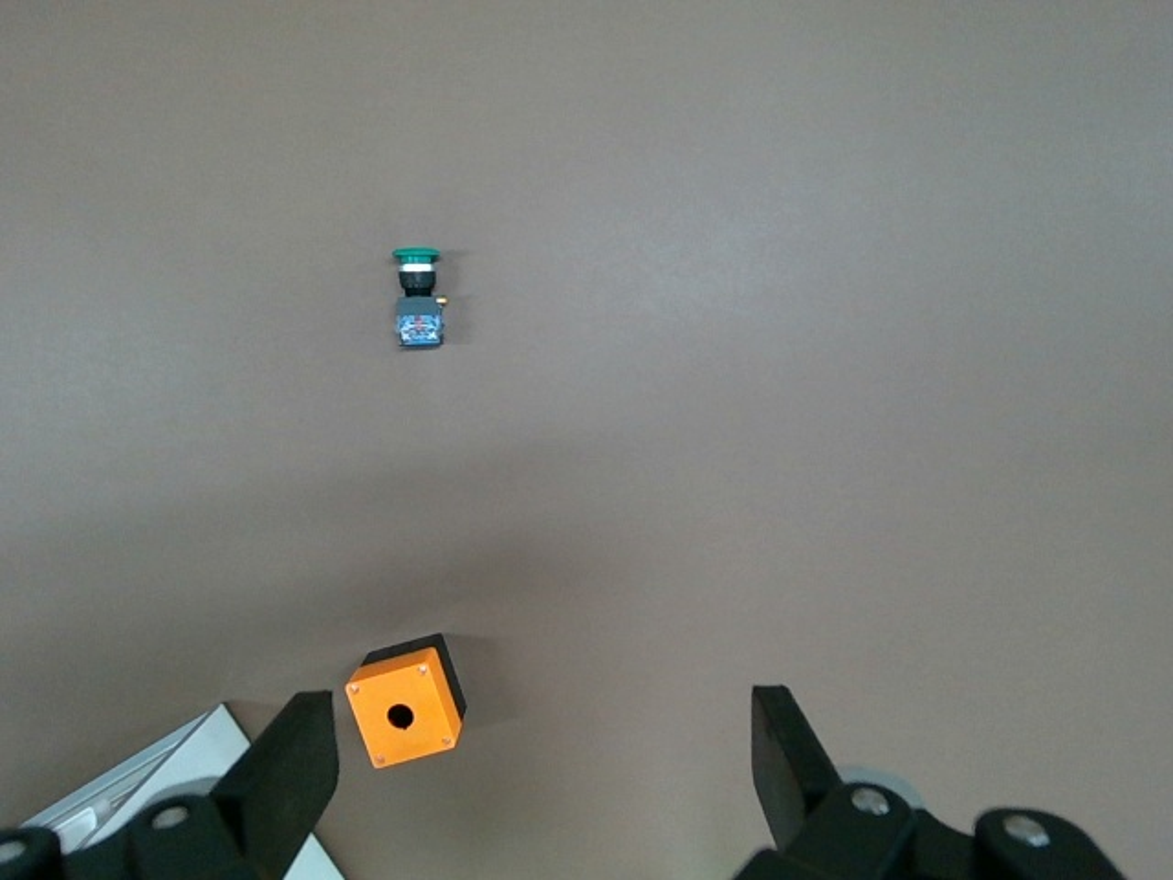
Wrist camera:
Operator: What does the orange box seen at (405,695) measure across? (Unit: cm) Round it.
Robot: 9
